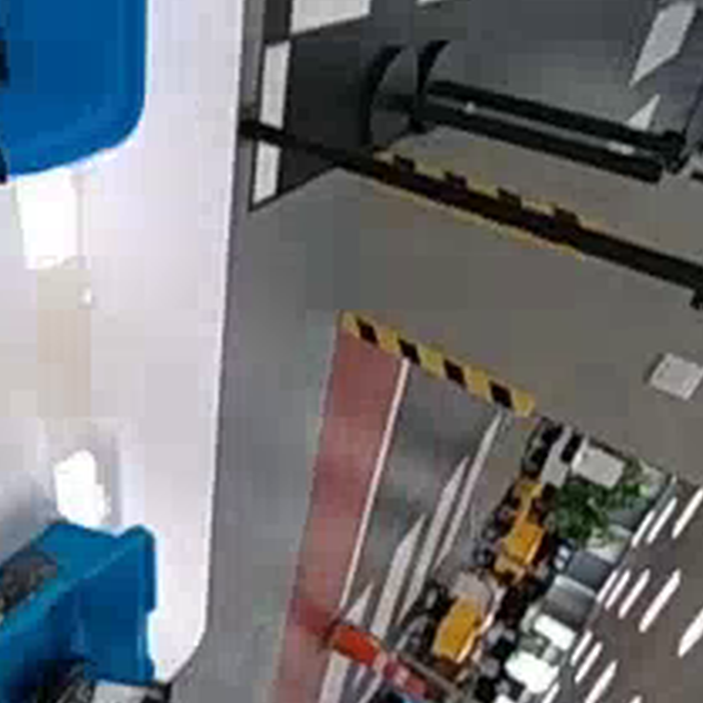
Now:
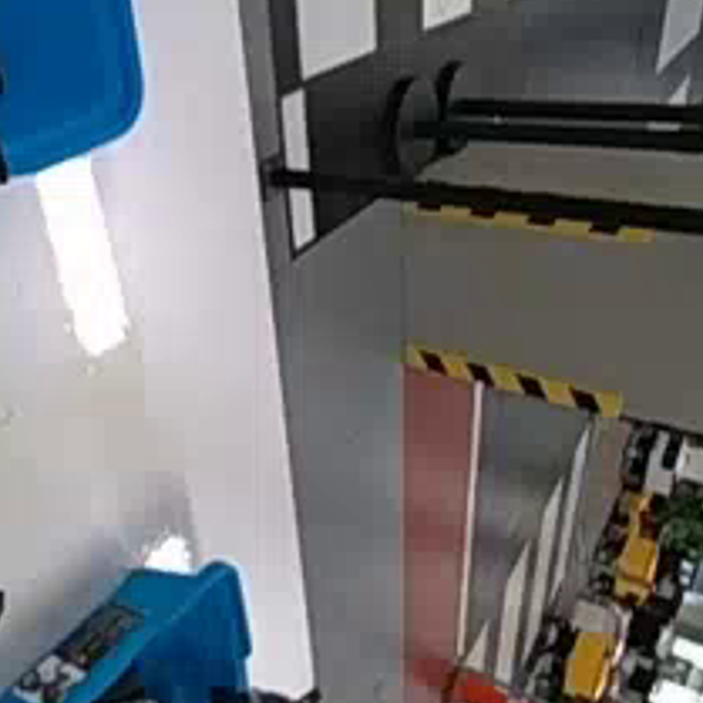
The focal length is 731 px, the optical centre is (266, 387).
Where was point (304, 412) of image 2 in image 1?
[235, 362]
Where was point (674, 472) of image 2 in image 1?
[570, 467]
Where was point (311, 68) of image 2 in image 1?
[301, 22]
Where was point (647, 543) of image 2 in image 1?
[532, 527]
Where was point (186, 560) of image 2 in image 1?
[105, 508]
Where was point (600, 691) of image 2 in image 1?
[463, 654]
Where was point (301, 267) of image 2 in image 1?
[255, 222]
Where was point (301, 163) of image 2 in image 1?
[274, 117]
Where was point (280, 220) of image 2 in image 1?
[245, 171]
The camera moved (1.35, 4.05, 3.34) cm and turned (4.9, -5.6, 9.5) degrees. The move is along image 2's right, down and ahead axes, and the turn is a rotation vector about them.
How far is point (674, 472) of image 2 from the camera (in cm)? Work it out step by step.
In image 1: (570, 467)
Lens distortion: small
Without the rotation = (570, 467) rotated by (-4.9, 5.6, -9.5) degrees = (676, 475)
Shift in y = 475 - 472 = 3 px, too small to triangulate
Depth by eye ≈ 916.6 cm
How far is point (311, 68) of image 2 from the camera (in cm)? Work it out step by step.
In image 1: (301, 22)
Lens distortion: small
Without the rotation = (301, 22) rotated by (-4.9, 5.6, -9.5) degrees = (316, 89)
Shift in y = 89 - 68 = 21 px
Pixels from centre = 89 - 387 = -298 px
Depth = (focal length · move down - pixels from centre · move ahead) / shift = (731 · 4.05 - (-298) · 3.34) / 21 = (2960.55 - (-995.32)) / 21 = 3955.87 / 21 = 188.4 cm
